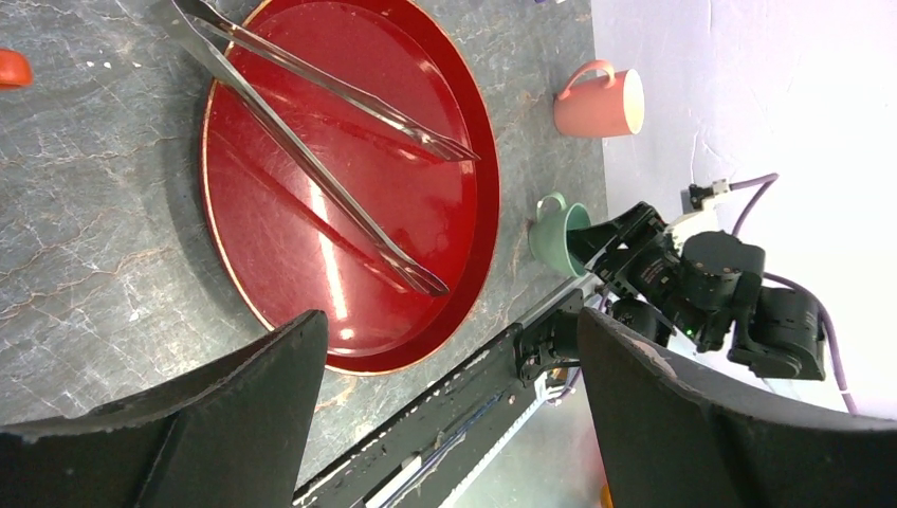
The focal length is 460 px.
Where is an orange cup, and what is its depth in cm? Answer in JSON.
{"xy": [599, 105], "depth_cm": 58.6}
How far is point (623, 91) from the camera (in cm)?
56.2
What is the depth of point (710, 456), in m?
0.070
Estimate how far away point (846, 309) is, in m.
0.685
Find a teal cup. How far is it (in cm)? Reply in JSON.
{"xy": [565, 219], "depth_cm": 53.8}
